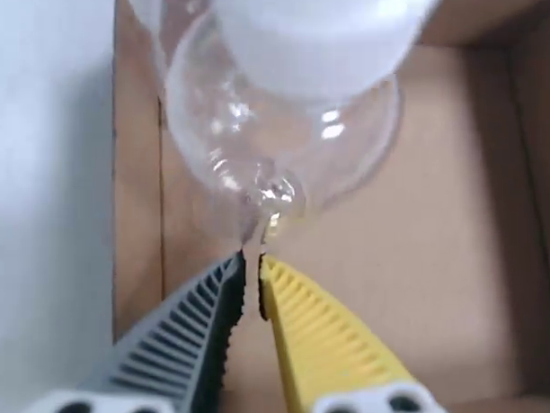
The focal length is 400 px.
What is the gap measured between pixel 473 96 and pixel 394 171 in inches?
2.06

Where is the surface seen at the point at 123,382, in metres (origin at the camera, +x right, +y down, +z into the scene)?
(-0.030, 0.035, 0.081)

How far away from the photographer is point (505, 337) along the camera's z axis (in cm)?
15.6

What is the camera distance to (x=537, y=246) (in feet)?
0.546

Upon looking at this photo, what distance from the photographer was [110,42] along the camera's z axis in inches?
6.51

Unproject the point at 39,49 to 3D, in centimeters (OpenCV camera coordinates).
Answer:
(-9.3, -6.1, 16.0)

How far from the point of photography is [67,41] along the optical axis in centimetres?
16.3

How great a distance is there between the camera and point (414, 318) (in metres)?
0.153

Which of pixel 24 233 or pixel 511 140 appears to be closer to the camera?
pixel 24 233

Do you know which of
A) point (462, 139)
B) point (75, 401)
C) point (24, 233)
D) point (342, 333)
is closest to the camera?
point (75, 401)

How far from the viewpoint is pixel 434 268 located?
0.520 ft

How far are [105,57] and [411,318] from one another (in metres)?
0.157

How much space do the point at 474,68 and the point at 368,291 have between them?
0.111m

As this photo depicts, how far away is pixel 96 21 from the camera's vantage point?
166 millimetres

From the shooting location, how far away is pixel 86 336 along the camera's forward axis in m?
0.140

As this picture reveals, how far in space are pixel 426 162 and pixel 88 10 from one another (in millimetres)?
152

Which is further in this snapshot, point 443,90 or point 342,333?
point 443,90
